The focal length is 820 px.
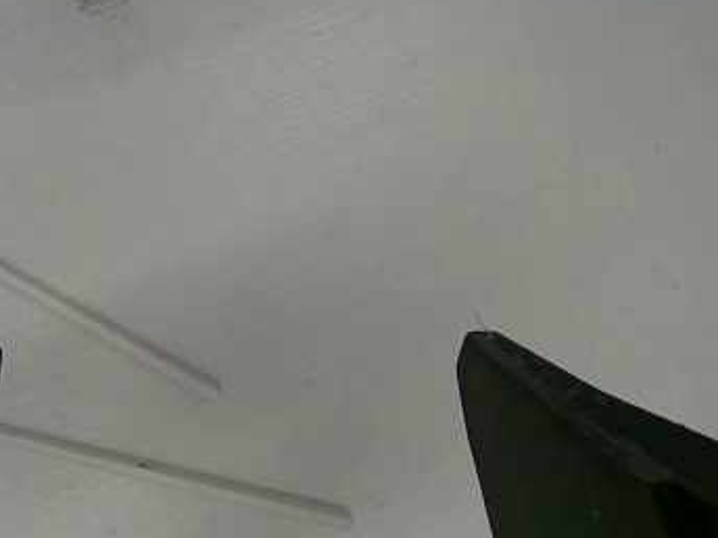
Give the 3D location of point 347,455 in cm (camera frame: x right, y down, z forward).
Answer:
(-0.6, 8.1, 35.9)

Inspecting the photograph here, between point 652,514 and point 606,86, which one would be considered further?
point 606,86

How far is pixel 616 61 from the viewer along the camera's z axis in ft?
1.304

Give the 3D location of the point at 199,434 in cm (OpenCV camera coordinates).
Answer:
(-6.5, 6.8, 33.0)

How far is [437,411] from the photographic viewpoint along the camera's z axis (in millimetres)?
375

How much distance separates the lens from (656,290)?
0.421 metres

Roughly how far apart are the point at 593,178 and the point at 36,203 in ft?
0.831

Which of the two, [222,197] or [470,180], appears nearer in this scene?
[222,197]

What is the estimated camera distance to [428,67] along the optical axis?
0.356 metres

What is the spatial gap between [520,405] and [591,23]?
0.309m

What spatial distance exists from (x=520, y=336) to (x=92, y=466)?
0.656 feet

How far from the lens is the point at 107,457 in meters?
0.313

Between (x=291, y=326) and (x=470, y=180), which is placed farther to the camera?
(x=470, y=180)

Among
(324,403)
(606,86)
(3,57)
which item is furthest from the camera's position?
(606,86)

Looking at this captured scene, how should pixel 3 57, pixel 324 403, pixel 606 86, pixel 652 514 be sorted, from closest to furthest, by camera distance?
pixel 652 514, pixel 3 57, pixel 324 403, pixel 606 86

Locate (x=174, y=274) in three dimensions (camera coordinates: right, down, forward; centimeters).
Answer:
(-7.4, 0.2, 31.9)

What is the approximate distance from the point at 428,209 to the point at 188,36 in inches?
5.00

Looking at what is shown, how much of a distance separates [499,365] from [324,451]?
0.232 meters

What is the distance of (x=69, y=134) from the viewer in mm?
296

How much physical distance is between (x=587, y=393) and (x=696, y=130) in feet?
1.136

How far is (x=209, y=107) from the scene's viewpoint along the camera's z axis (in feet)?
1.042

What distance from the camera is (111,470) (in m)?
0.315

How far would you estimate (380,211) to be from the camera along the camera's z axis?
1.160 feet
